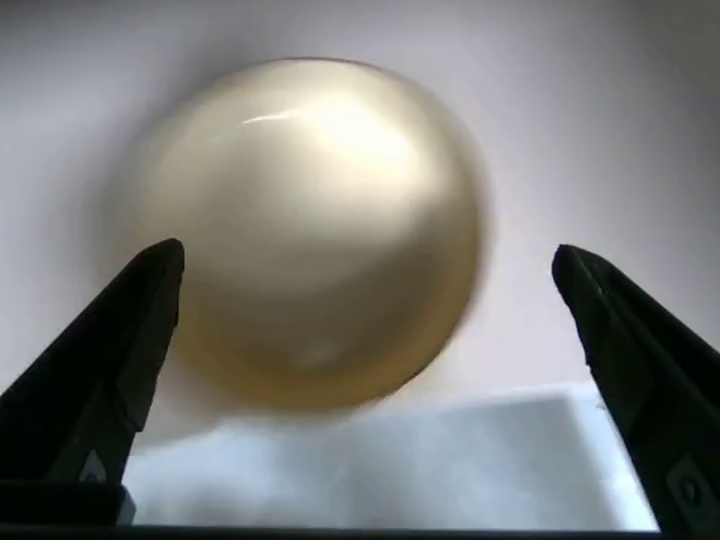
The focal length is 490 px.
Work out how far the small cream bowl located at (306, 225) is from the camera's viewpoint. Use a full sentence.

The z-distance from the camera to the small cream bowl located at (306, 225) is 22.2cm.

What's the spatial distance between point (468, 152) and the small cream bowl located at (306, 225)? Use a full sentence.

The 3D distance between point (468, 152) and the small cream bowl located at (306, 225) comes to 7.9cm.

what is distance of point (468, 152) to the camera
Use a full sentence.

Point (468, 152) sits 22.1cm from the camera.

Let me check the distance from point (467, 390) to point (329, 123). Use a full sentence.

The actual distance between point (467, 390) and point (329, 123) is close to 13.4cm.

